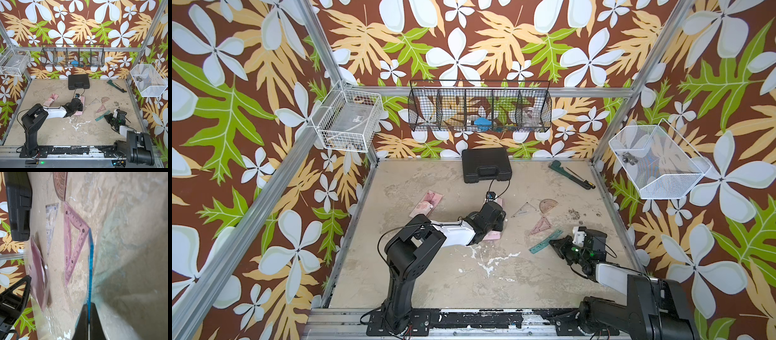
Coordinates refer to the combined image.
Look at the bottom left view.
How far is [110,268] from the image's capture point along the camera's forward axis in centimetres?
8.8

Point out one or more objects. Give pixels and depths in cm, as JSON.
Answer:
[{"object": "table", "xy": [157, 259], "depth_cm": 5.7}]

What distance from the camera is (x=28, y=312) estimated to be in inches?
29.36

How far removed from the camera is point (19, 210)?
1.062ft

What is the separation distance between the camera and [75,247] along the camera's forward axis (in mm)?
134

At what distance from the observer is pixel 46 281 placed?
0.271m

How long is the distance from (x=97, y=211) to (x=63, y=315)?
20.2cm

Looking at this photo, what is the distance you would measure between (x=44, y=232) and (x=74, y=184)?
0.161 meters

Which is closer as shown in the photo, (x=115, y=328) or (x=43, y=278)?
(x=115, y=328)

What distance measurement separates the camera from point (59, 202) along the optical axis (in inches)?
6.20

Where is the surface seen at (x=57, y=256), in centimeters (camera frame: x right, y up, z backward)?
(-5.4, -0.1, -19.4)

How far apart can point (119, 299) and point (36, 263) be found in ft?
0.931

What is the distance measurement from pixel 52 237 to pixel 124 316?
0.589ft

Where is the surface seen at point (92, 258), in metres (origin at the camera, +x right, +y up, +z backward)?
(0.010, -0.003, -0.106)

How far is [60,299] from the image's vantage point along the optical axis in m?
0.204

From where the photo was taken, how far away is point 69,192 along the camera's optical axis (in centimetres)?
13.0

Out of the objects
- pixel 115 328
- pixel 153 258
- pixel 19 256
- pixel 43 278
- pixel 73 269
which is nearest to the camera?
pixel 153 258

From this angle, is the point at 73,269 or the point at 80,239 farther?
the point at 73,269
